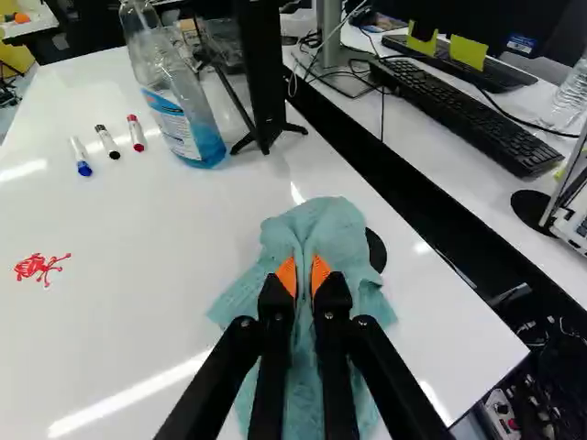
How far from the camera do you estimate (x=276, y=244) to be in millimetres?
195

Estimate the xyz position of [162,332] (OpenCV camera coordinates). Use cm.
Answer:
(-14.8, 11.0, 23.1)

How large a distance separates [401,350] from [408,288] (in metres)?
0.070

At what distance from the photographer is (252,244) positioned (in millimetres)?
293

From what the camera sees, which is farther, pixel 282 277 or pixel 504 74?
pixel 504 74

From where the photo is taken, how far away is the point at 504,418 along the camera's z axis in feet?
2.242

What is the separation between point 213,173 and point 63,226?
0.733ft

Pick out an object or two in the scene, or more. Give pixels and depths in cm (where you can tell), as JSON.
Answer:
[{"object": "red scribble", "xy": [41, 268]}, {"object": "spray bottle", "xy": [188, 119], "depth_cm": 30.4}, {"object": "black monitor stand", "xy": [264, 101], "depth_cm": 28.7}, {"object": "keyboard", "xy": [468, 114], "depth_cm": 41.7}, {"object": "green towel", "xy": [330, 229], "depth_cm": 20.1}]

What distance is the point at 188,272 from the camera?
0.270 m

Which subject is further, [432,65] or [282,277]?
[432,65]

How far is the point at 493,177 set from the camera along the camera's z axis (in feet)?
1.178

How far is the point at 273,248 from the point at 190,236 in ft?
0.538

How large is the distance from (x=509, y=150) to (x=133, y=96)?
0.799 meters

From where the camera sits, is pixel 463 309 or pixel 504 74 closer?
pixel 463 309

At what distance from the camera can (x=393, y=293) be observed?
25.5cm

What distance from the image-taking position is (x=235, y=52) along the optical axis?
0.862 feet

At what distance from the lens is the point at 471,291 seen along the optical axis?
10.07 inches

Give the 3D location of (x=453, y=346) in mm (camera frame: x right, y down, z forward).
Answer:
(156, 121, 224)
